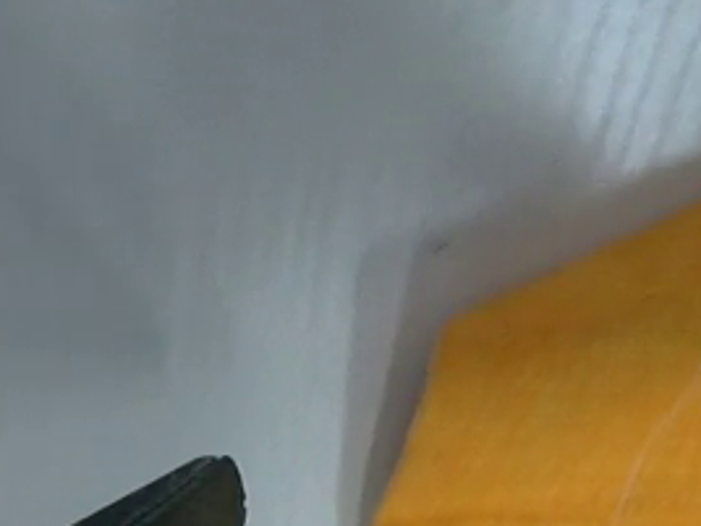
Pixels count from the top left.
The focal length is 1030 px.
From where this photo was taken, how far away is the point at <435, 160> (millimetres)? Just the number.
155

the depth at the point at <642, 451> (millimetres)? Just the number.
185

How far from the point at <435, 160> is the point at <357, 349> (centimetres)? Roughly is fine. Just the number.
3

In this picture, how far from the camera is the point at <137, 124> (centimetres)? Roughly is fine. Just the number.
15

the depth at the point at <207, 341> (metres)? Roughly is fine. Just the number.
0.16

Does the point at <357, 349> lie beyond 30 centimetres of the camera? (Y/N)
N

